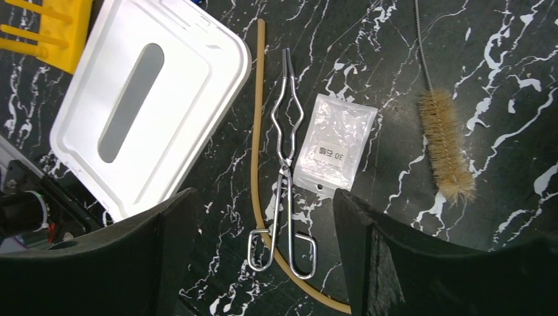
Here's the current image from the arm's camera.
If the picture were gradually cropped from its right side, which of the white lid or the white packet at pixel column 341, row 120 would survive longer?
=> The white lid
A crop window starts centred on the image; to bring it closer to the white lid, should it slide left or right?
=> Left
If y counts upward from the bottom of the image, does min(y of the white lid, y of the white packet at pixel column 341, row 120) equal the y of the white lid?
=> No
From the camera's view, to sweep the white packet at pixel column 341, row 120 away from the gripper, do you sweep to the right?
=> Yes
